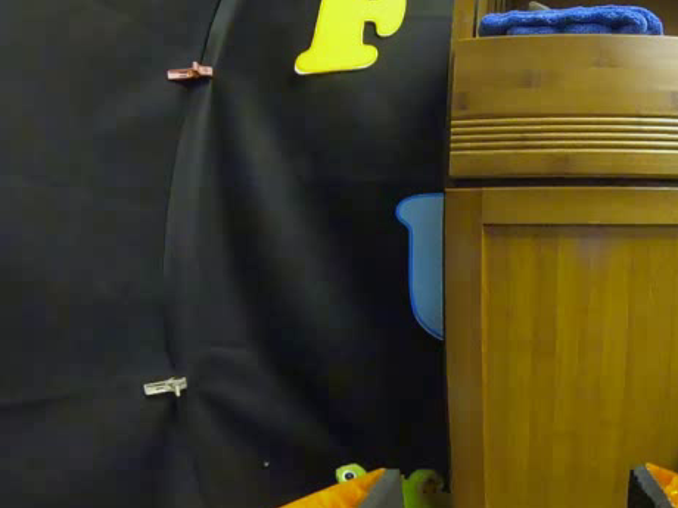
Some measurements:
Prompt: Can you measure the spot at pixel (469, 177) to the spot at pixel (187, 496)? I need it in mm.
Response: about 977 mm

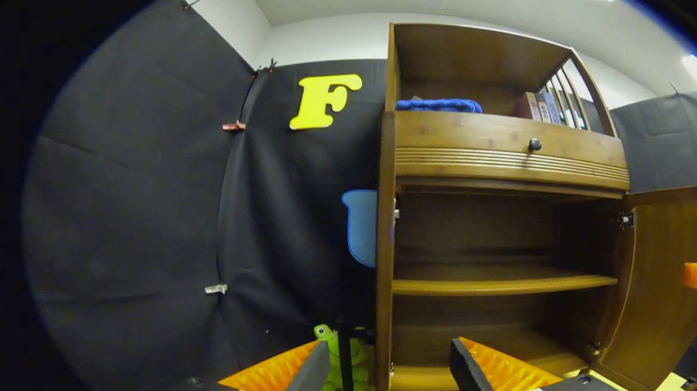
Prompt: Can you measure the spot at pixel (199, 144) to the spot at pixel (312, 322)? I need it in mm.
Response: about 884 mm

